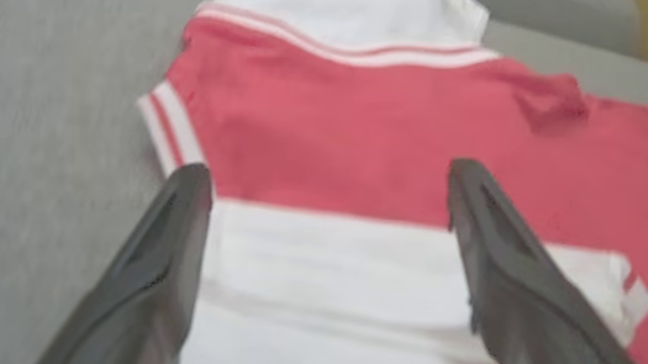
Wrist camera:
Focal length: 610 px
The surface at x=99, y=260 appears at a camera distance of 16.4 centimetres.
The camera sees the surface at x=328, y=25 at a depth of 27.6 centimetres.
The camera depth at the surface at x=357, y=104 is 24.5 centimetres.
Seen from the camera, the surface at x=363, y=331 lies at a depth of 16.3 centimetres.
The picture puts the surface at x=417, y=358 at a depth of 16.2 centimetres.
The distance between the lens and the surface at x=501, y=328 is 8.2 centimetres.
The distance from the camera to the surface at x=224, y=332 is 15.7 centimetres.
